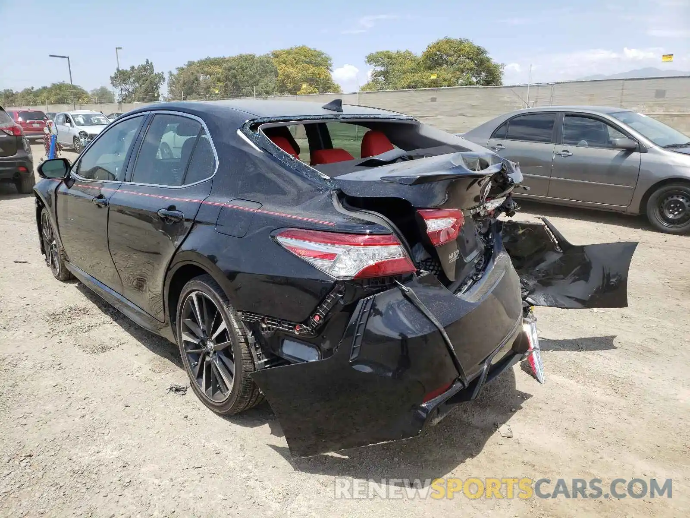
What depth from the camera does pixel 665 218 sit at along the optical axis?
22.4 feet

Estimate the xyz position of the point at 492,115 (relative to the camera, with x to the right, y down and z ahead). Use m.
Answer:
(5.29, -5.15, 18.14)

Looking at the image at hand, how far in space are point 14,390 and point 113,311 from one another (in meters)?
1.32

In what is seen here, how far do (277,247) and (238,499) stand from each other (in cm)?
113

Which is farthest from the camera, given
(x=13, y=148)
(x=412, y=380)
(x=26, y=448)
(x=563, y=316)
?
(x=13, y=148)

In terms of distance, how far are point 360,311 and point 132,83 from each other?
292 feet

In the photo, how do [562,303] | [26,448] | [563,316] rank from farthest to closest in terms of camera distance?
[563,316] > [562,303] > [26,448]

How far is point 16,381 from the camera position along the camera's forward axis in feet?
10.6

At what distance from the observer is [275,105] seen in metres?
3.18

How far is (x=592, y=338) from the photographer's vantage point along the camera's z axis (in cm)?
386

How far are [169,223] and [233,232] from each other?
2.02ft

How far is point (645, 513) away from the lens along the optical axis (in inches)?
84.8

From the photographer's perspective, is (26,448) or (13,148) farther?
(13,148)

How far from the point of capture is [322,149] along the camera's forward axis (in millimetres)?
3615

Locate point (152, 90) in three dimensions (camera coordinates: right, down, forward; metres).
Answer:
(-26.62, -23.39, 70.00)

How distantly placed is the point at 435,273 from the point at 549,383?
1.44m

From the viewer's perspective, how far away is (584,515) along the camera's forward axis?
2.15 metres

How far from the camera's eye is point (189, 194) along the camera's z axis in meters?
2.79

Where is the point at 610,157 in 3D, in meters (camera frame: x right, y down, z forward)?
(3.71, -1.42, 7.08)

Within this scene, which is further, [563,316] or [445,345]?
[563,316]

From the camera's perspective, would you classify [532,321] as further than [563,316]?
No

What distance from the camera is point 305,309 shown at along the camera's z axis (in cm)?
217

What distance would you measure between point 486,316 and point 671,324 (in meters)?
2.60
